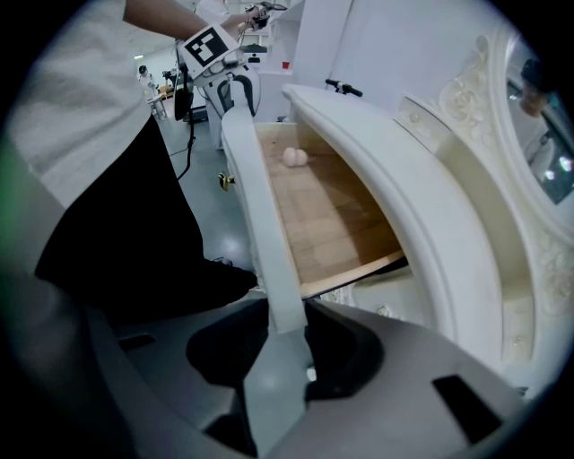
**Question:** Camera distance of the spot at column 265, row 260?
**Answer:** 10.7 centimeters

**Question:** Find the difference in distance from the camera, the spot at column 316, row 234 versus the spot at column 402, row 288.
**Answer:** 11.0 centimeters

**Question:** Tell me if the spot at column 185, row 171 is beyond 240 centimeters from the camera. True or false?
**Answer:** false

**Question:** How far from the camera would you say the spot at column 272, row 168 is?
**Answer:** 27.8 centimeters

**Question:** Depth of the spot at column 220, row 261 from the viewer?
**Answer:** 72.9 centimeters

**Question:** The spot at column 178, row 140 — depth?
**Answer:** 127.7 centimeters

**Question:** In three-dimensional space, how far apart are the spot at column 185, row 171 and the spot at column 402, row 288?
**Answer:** 162.3 centimeters

